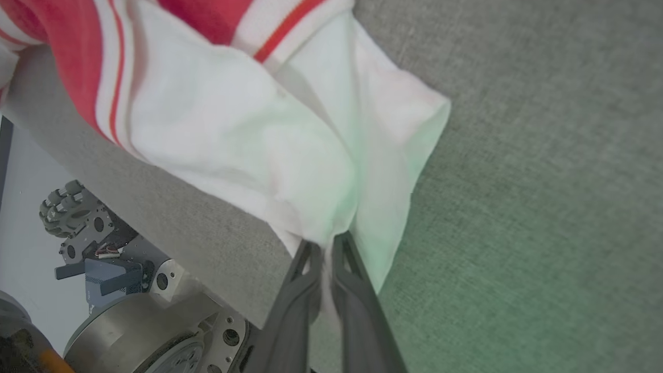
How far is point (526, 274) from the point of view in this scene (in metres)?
0.097

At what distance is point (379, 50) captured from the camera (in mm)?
96

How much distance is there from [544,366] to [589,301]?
0.029 m

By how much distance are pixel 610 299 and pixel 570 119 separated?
0.059 m

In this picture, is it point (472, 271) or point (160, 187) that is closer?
point (472, 271)

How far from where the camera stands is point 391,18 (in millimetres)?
94

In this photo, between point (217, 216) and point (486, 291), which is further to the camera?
point (217, 216)

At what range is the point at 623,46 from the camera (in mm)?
78

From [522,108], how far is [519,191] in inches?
1.02

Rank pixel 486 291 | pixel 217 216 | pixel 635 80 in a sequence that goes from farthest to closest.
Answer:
pixel 217 216
pixel 486 291
pixel 635 80

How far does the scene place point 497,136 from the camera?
0.092 metres

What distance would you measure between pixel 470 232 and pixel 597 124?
48mm

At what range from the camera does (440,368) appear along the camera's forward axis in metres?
0.115

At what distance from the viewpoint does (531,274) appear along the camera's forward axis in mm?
97

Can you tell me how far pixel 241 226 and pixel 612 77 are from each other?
0.146m

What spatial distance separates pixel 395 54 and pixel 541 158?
0.185 feet

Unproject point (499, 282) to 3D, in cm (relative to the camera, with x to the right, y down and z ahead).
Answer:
(5.9, 3.4, 10.0)

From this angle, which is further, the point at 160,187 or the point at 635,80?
the point at 160,187

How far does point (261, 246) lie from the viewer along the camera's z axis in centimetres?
13.6

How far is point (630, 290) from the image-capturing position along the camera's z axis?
0.088 metres

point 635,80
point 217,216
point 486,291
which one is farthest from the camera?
point 217,216

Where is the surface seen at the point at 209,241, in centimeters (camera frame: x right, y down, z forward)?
(-6.5, 2.9, 14.8)

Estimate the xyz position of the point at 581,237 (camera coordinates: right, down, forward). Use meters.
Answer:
(0.079, 0.016, 0.090)
